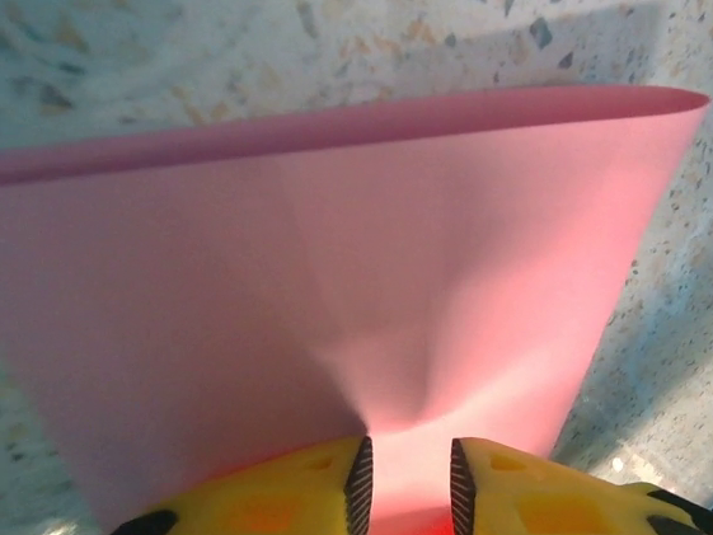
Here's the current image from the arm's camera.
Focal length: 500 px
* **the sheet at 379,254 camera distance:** 72 mm
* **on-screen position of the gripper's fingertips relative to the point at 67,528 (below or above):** above
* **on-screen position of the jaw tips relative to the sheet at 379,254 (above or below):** below
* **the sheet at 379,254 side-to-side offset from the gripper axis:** 5 mm to the left
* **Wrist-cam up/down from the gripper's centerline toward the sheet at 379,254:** up
